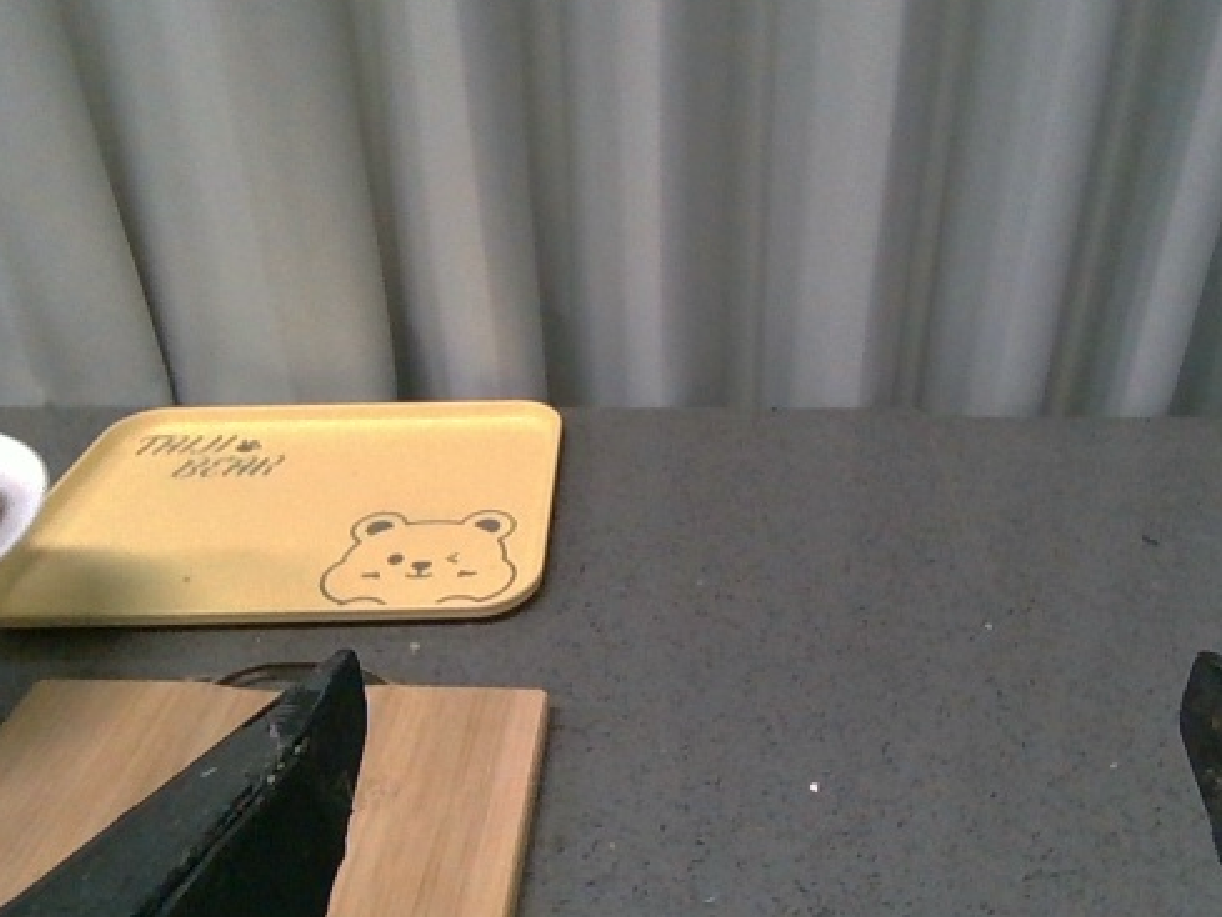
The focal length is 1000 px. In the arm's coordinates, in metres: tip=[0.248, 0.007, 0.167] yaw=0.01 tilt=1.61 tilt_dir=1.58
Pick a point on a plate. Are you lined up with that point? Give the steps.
Plate: at (16, 473)
Going straight down, the gripper lands: below the picture
Offset right in the picture ≈ -0.301 m
Offset up in the picture ≈ 0.304 m
Picture right, in the arm's axes = (cos(yaw), sin(yaw)) = (cos(0.01), sin(0.01)) = (1.000, 0.010)
Picture up, in the arm's axes = (-sin(yaw), cos(yaw)) = (-0.010, 1.000)
Move = offset right * picture right + offset up * picture up = -0.301 * (1.000, 0.010) + 0.304 * (-0.010, 1.000) = (-0.304, 0.301) m
Goal = tip + move = (0.248, 0.007) + (-0.304, 0.301) = (-0.056, 0.308) m
Distance to move = sqrt((-0.304)^2 + 0.301^2) = 0.428 m
Lined up (within 0.02 m)? 0.428 >= 0.02, so no
